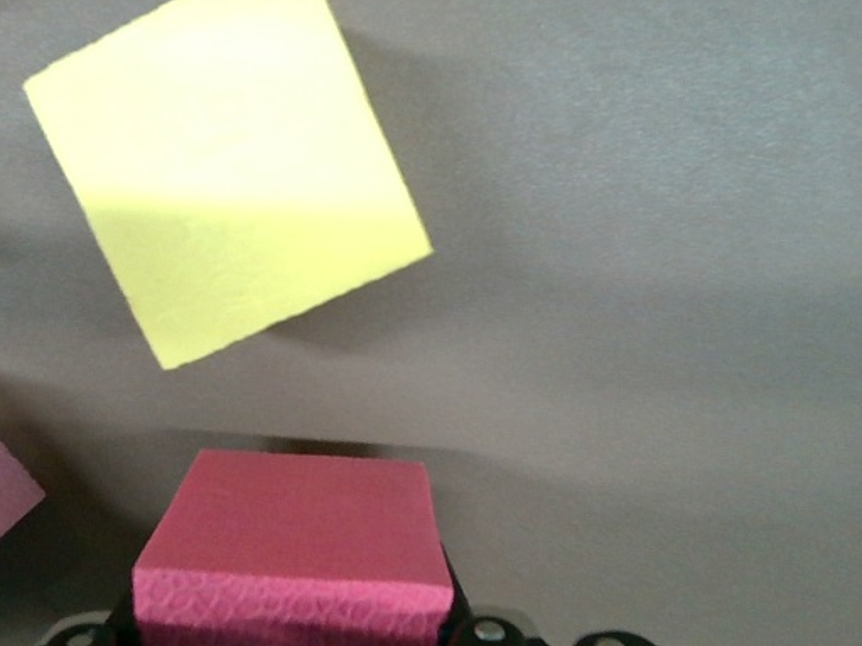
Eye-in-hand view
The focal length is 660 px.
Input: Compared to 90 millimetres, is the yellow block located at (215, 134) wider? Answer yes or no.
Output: No
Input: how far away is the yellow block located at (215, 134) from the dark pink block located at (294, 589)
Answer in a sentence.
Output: My estimate is 84 millimetres.
